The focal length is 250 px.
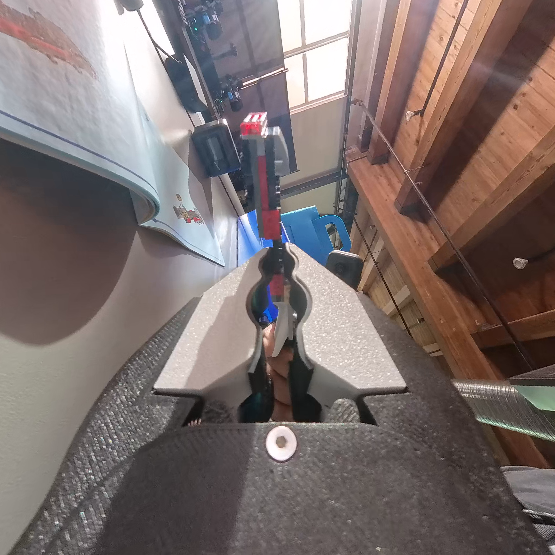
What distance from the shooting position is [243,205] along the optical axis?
3829 mm

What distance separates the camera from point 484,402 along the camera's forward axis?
2.716m

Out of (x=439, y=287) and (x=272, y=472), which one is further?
(x=439, y=287)

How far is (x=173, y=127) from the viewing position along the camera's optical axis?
0.311 m

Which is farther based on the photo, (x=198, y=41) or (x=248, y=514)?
(x=198, y=41)

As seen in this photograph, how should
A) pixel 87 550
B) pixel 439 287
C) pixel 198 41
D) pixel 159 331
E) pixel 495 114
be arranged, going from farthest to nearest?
pixel 439 287 → pixel 495 114 → pixel 198 41 → pixel 159 331 → pixel 87 550

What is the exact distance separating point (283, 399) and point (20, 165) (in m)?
0.235

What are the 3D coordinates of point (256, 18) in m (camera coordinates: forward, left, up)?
(2.894, 0.235, 3.034)

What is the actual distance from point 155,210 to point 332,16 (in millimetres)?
4644

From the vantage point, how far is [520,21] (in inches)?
81.54

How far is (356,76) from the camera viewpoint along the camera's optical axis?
153.50 inches

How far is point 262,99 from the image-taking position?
12.208 ft

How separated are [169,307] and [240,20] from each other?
13.265 feet

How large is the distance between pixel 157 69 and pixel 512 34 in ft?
11.270

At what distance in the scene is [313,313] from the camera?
88 millimetres

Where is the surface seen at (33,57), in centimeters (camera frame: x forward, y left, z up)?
(9.3, 9.0, 8.1)

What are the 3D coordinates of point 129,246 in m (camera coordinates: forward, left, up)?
(0.142, 0.083, 0.018)

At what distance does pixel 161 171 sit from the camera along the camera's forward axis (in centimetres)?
21.8

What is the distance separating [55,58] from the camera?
0.328ft

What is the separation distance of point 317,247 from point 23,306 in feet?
2.741

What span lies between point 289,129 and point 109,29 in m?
4.824

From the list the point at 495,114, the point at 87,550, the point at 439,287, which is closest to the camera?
the point at 87,550
